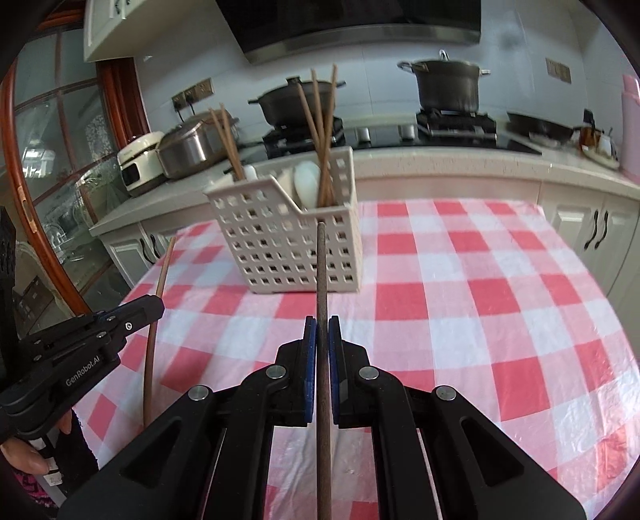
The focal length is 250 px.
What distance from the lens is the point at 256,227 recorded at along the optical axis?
0.820ft

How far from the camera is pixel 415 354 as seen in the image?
20.2cm

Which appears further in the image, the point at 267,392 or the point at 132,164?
the point at 132,164

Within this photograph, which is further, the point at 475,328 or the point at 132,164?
the point at 132,164

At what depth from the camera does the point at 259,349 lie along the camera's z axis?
0.239 metres

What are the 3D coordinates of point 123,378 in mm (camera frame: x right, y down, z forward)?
(-260, 150, 220)

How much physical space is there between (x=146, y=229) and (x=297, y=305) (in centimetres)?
68.0

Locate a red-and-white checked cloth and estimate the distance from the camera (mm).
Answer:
(480, 300), 230 mm

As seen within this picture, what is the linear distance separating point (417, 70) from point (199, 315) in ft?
2.532

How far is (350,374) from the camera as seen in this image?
82mm

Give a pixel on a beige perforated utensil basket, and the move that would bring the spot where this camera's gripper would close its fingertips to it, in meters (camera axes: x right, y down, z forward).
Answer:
[288, 240], offset (-0.035, -0.061, 0.122)

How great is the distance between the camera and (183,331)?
0.909 feet

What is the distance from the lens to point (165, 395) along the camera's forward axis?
0.201 metres

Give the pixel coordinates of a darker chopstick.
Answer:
(321, 264)

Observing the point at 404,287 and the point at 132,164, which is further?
the point at 132,164

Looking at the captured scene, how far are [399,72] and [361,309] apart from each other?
95.5 centimetres

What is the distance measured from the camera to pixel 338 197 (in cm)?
28.2

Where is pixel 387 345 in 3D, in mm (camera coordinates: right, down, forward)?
(62, 76, 217)

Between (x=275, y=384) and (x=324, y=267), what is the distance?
9.3 cm

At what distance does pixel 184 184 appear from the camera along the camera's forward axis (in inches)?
25.32
